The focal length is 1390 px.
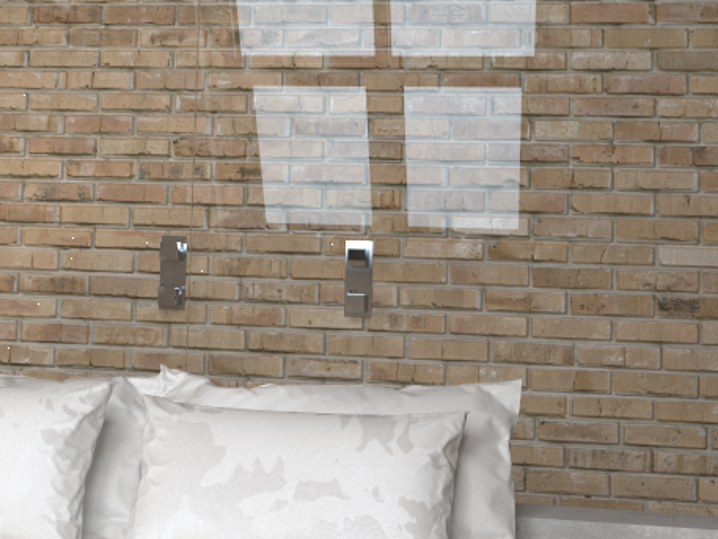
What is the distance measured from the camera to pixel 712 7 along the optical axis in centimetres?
347

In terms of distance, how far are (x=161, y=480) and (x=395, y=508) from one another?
50 cm

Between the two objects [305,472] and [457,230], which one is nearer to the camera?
[305,472]

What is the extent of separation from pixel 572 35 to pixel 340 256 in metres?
0.80

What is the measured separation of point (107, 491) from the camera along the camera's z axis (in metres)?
3.22

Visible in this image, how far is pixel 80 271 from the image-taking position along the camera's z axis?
3.62 metres

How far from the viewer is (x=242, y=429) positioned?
3046 millimetres

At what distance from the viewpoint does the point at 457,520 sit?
3102mm

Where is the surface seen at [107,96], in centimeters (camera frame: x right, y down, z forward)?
(-66, -45, 362)

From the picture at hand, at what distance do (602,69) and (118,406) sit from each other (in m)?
1.44

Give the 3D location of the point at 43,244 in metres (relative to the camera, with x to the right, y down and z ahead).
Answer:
(-0.83, -0.06, 3.63)

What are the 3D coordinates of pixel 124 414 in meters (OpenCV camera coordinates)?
(-0.56, 0.35, 3.33)

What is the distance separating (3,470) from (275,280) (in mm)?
890

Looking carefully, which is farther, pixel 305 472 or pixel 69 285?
pixel 69 285

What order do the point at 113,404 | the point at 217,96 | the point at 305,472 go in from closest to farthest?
the point at 305,472 < the point at 113,404 < the point at 217,96

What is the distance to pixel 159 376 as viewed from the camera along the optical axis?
3.39 metres

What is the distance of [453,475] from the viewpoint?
9.92ft

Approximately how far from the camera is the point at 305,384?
3.56 meters

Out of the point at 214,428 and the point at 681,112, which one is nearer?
the point at 214,428

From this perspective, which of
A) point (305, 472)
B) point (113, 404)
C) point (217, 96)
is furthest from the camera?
point (217, 96)

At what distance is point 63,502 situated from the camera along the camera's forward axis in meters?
3.01

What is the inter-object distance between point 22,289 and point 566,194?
1425 mm

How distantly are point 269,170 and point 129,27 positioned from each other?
54 centimetres
